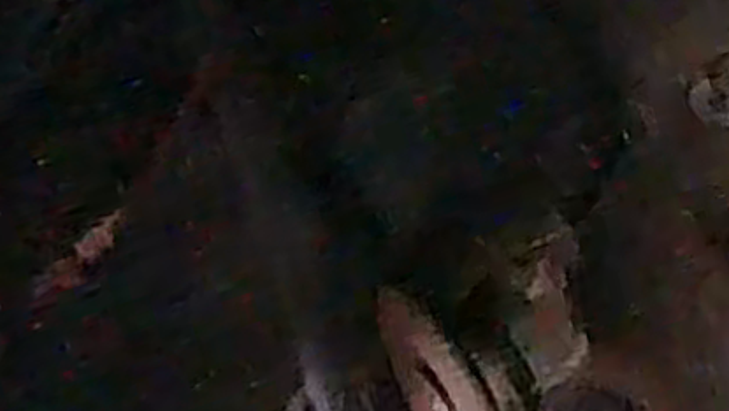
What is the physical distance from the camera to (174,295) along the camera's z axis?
59.3 cm

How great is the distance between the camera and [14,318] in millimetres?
538

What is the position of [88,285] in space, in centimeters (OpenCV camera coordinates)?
(-12.5, 3.6, 56.8)

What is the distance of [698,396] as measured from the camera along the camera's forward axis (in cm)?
50.2

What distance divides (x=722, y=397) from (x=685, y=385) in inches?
0.69

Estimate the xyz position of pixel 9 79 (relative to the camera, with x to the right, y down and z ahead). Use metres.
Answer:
(-0.152, -0.055, 0.534)

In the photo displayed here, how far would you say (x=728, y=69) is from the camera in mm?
549

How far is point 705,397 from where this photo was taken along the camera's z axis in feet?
1.646

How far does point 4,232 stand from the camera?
1.759 feet

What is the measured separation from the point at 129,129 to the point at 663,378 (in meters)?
0.274

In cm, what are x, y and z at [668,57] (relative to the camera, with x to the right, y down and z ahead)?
(14.8, -7.2, 55.6)

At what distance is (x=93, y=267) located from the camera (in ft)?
1.866

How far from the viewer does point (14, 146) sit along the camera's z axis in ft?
1.762

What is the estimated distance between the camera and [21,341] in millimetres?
541
